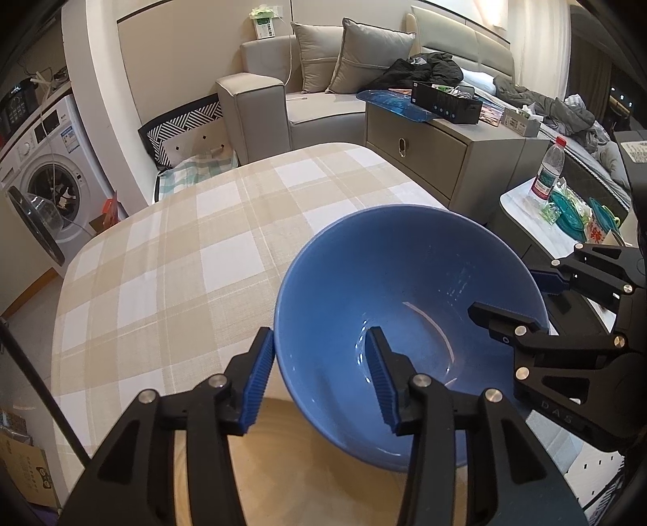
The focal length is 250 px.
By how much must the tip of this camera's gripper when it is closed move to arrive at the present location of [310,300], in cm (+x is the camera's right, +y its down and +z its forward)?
(-0.7, -1.5, 2.1)

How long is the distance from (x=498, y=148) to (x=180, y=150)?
1680mm

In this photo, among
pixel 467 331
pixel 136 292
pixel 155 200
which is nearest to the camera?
pixel 467 331

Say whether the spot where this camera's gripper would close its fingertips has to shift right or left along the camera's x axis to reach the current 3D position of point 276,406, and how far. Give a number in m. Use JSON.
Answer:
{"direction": "left", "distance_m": 0.035}

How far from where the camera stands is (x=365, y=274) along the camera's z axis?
7.32 inches

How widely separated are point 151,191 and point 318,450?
141.3cm

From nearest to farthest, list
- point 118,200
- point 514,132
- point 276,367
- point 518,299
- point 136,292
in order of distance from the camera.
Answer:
1. point 518,299
2. point 276,367
3. point 136,292
4. point 514,132
5. point 118,200

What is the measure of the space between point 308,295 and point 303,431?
0.384ft

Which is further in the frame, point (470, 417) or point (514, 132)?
point (514, 132)

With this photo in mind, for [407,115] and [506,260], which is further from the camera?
[407,115]

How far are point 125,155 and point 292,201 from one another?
1016mm

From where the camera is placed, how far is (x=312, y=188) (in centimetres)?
38.5

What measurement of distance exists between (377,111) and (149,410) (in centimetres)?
86.0

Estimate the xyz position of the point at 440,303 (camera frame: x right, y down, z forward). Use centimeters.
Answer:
(9.8, 2.8, 18.7)

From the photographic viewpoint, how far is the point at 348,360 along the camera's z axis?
0.544 feet

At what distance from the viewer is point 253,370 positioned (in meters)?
0.088

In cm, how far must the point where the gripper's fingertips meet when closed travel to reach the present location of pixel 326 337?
3.1

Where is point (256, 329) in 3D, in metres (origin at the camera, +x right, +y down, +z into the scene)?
(-0.066, 0.062, 0.242)

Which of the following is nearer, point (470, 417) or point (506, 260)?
point (470, 417)

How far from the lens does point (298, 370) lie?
0.388 feet

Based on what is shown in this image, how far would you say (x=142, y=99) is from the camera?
91.8cm

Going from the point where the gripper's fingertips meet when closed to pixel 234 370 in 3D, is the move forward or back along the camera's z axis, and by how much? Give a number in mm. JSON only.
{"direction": "back", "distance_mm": 43}

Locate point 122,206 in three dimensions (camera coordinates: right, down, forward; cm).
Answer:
(-99.0, -30.9, 90.6)

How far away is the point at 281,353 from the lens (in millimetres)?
112

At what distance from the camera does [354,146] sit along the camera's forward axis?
47.7cm

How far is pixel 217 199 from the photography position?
1.256ft

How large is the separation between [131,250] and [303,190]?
311mm
